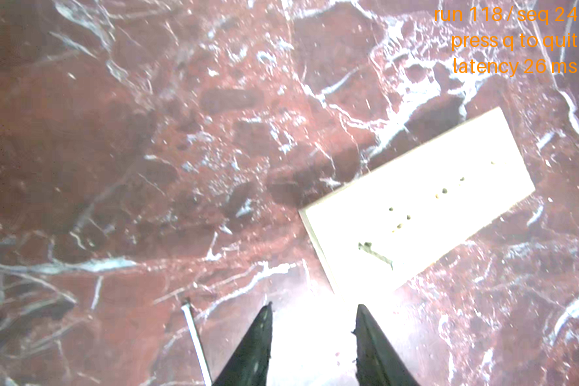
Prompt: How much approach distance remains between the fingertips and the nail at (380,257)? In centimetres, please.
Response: Approximately 4.1 cm.

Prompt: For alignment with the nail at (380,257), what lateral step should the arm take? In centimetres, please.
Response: Right: 4.1 cm.

